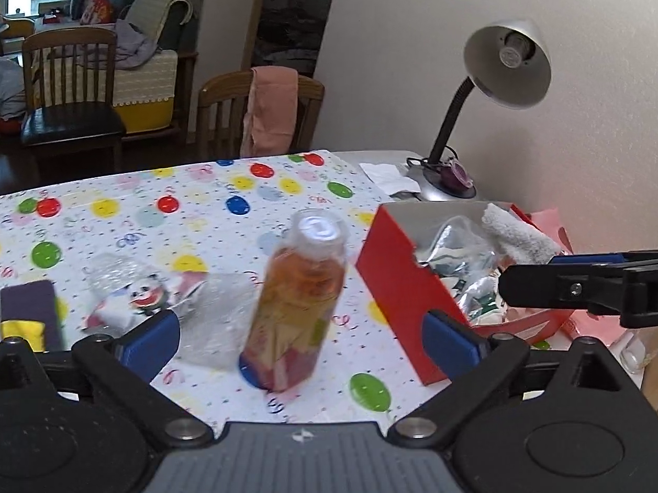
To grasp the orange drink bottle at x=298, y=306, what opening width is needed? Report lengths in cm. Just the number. 6.2
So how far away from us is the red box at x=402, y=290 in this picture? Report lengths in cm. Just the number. 44.8
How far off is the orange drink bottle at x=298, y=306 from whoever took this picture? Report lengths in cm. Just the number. 29.8
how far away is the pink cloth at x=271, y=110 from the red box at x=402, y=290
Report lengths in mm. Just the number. 886
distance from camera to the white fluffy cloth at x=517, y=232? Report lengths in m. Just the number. 0.496
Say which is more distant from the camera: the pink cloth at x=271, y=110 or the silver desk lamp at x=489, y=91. pink cloth
